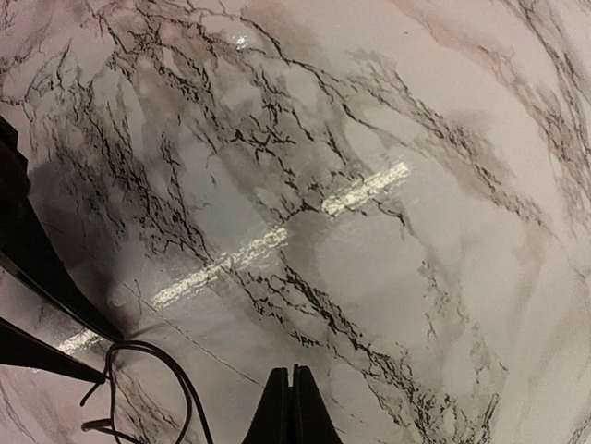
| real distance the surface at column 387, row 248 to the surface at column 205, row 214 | 3.0 inches. |
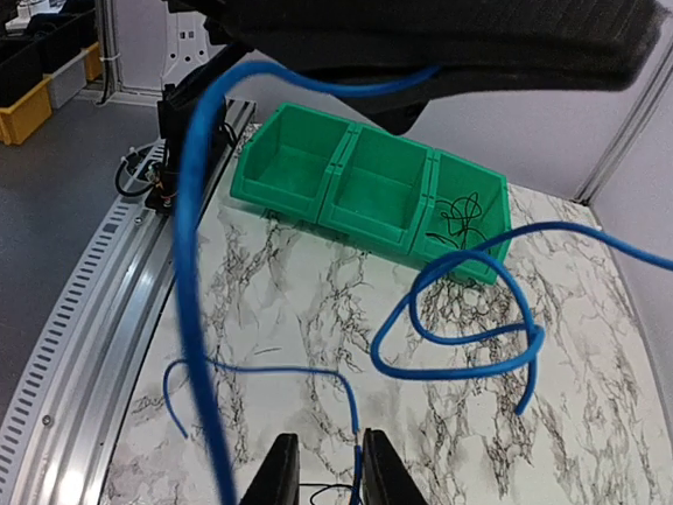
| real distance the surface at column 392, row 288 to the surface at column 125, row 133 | 19.6 inches. |
